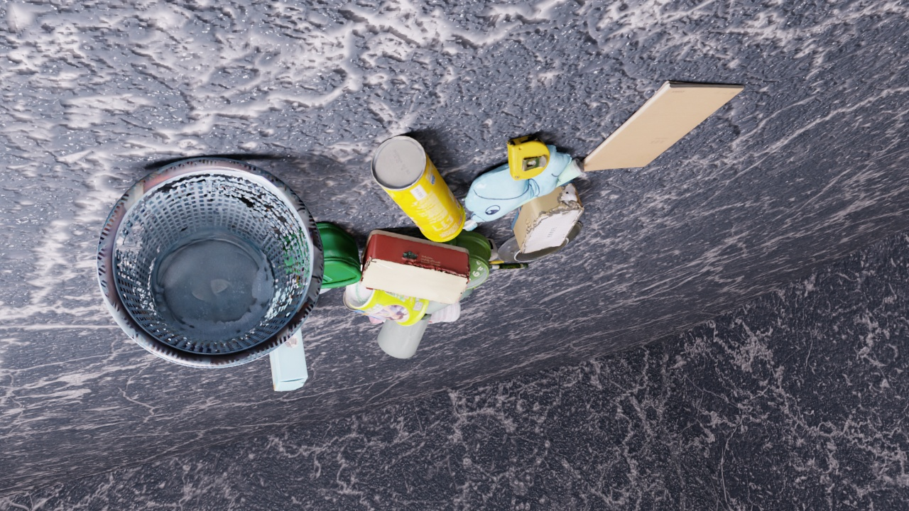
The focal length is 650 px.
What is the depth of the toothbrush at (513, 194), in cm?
102.5
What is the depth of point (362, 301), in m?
1.26
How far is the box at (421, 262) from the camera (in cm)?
104.5
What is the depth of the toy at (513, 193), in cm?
94.5
